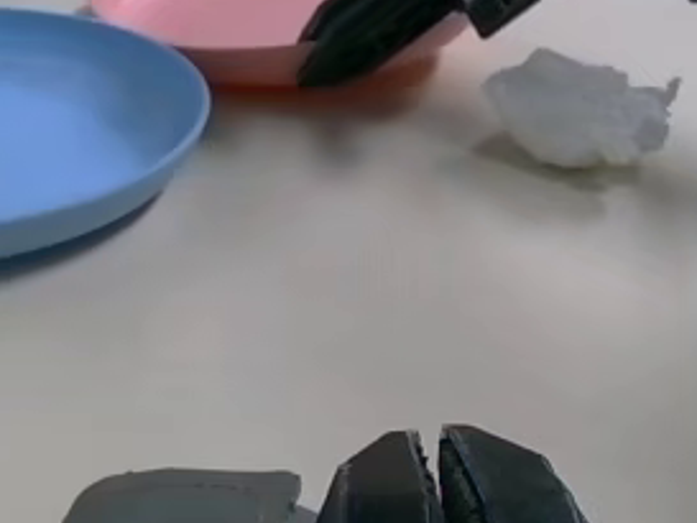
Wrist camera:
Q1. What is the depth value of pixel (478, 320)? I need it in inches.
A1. Roughly 12 in.

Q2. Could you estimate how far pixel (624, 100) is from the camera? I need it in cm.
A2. It's about 40 cm away.

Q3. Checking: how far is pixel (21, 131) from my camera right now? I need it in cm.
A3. Its depth is about 39 cm.

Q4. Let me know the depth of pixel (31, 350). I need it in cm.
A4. Close to 28 cm.

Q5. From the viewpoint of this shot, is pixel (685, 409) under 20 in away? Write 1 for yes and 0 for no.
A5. 1

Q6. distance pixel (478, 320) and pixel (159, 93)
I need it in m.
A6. Approximately 0.17 m.

